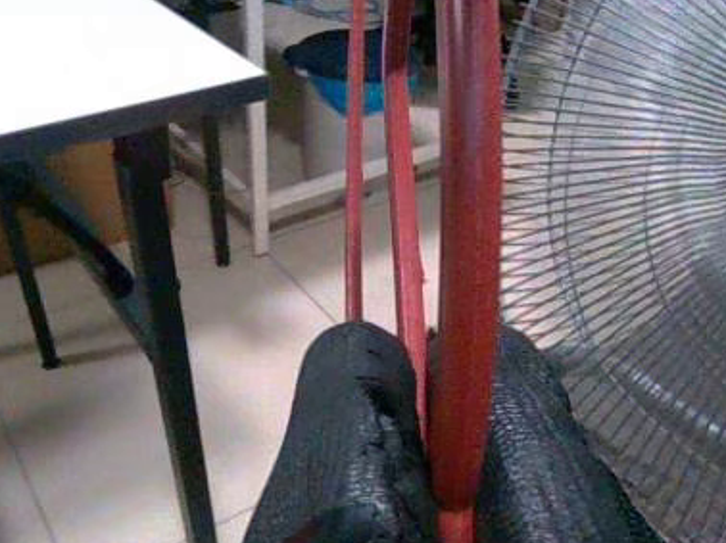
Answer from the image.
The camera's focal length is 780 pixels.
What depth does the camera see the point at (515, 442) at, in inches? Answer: Estimated at 2.6 in.
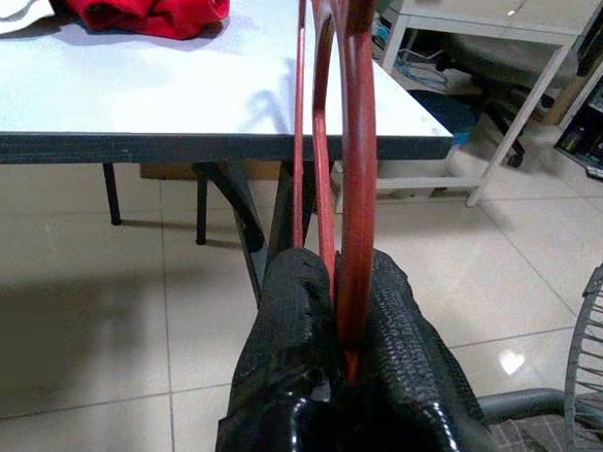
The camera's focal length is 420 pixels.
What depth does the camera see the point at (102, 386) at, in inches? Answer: Estimated at 32.3 in.
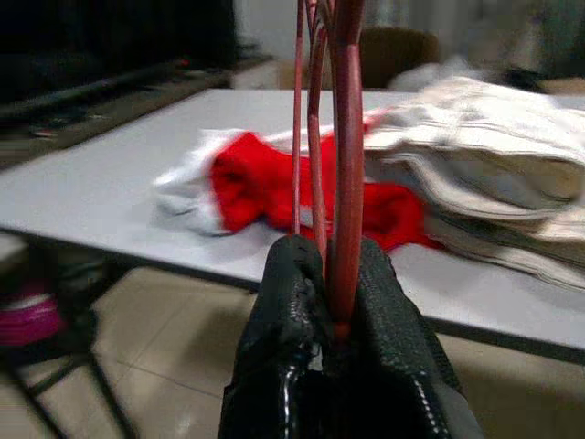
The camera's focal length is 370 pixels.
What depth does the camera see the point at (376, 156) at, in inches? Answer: Estimated at 12.0 in.
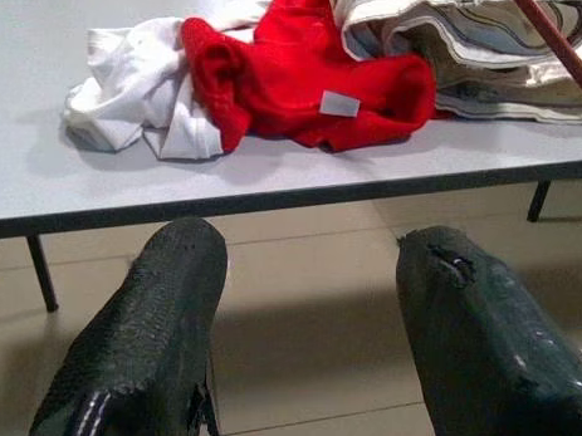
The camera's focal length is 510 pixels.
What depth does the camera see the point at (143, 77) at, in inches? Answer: Estimated at 14.6 in.
